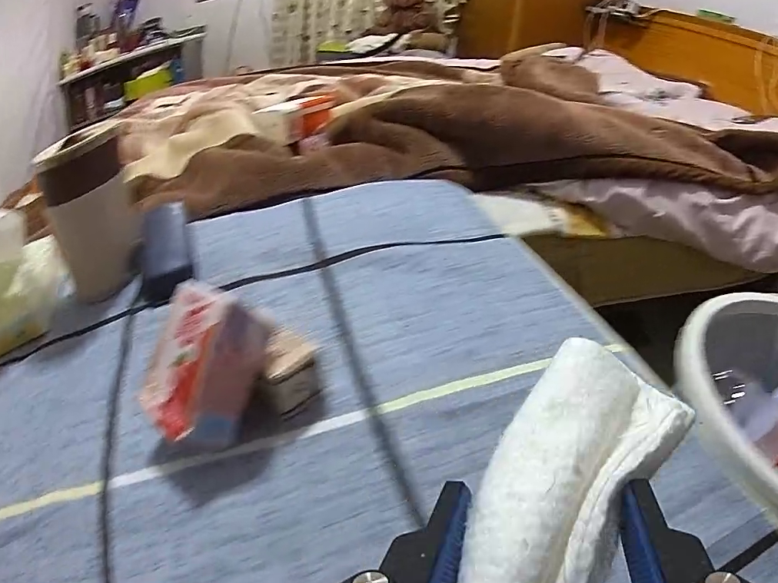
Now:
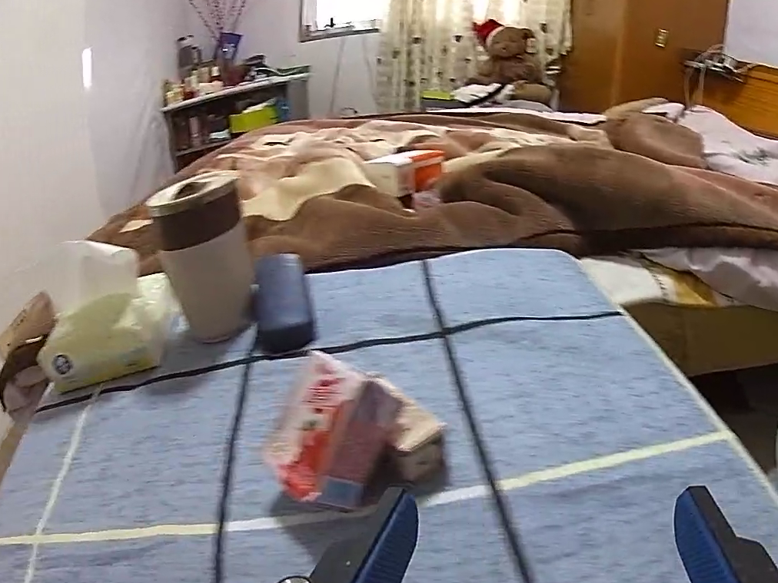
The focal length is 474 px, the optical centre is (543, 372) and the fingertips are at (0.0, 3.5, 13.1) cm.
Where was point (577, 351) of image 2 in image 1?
[462, 271]
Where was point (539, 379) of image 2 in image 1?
[421, 300]
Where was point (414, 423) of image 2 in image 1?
[287, 349]
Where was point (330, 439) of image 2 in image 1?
[199, 371]
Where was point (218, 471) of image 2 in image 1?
[103, 426]
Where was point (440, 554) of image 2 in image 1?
[321, 485]
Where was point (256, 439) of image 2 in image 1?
[138, 388]
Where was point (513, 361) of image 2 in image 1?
[394, 285]
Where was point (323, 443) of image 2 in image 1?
[192, 376]
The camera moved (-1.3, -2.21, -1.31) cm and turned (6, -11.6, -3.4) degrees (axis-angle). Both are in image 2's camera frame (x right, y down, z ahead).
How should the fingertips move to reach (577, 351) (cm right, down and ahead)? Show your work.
Same point in image 1: (462, 271)
Lens distortion: too large to triangulate
Depth ~ 35.5 cm
Right of the camera = (x - centre x) * depth / focal length = (577 - 543) * 35.5 / 474 = 2.5 cm
Down from the camera = (y - centre y) * depth / focal length = (351 - 372) * 35.5 / 474 = -1.6 cm
Offset = (right, down, depth) - fingertips = (2.5, -1.6, 35.5) - (0.0, 3.5, 13.1) = (2.5, -5.1, 22.4) cm
Would the fingertips close on that exact spot? no
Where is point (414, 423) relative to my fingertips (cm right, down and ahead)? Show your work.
Same point in image 1: (287, 349)
Lens distortion: too large to triangulate
Depth ~ 24.6 cm
Right of the camera ~ -6.9 cm
Down from the camera ~ 2.7 cm
Offset = (right, down, depth) - fingertips = (-6.9, 2.7, 24.6) - (0.0, 3.5, 13.1) = (-6.9, -0.8, 11.5) cm
Would the fingertips close on that exact spot? no
